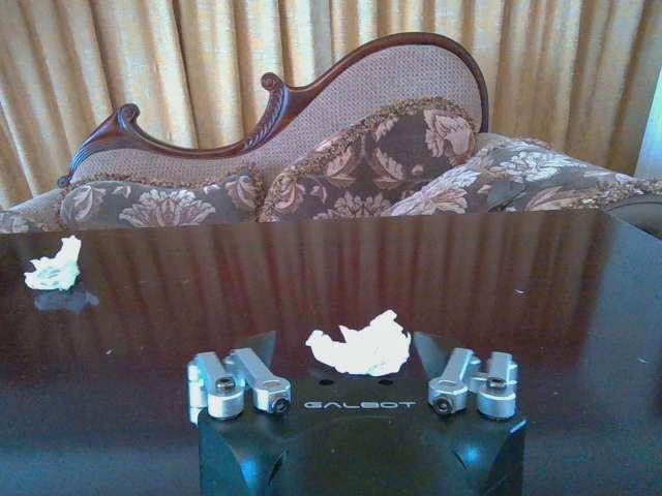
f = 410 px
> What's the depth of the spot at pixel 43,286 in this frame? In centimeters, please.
33.2 cm
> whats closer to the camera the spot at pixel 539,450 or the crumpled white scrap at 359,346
the spot at pixel 539,450
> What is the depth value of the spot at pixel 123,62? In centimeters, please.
195.0 cm
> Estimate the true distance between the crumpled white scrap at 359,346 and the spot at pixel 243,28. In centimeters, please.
204.6 cm
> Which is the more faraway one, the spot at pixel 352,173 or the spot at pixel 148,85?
the spot at pixel 148,85
